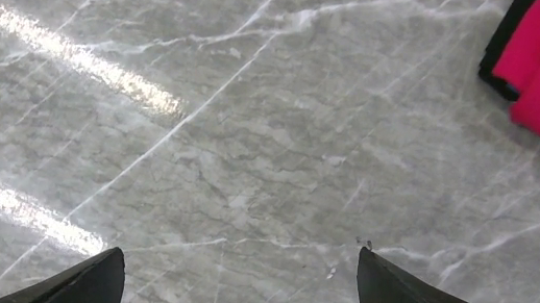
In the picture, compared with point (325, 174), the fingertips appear lower.
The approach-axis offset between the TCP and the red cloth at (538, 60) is 160mm.
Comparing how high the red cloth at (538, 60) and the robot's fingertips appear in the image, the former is higher.
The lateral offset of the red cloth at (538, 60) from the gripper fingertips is 187mm right.
